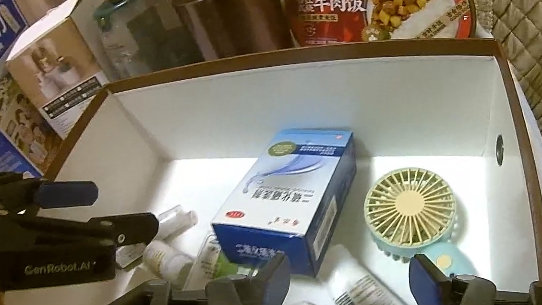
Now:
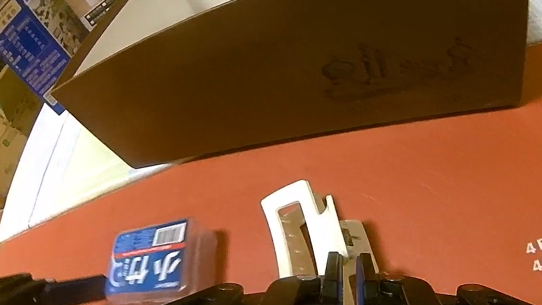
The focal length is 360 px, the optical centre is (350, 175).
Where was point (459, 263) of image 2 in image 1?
out of view
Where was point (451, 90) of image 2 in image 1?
out of view
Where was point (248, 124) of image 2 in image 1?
out of view
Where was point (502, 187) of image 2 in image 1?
out of view
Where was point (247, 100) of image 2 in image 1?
out of view
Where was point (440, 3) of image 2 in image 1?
out of view
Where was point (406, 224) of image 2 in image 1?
out of view
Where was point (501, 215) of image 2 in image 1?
out of view
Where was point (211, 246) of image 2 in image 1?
out of view
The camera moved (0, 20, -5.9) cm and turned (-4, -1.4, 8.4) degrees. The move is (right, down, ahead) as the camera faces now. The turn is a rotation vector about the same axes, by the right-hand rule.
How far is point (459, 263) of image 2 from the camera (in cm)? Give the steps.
Match in image 1: out of view, so can't triangulate
Depth ≈ 18.3 cm
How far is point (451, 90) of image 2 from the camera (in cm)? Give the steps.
Match in image 1: out of view, so can't triangulate
Depth ≈ 21.4 cm
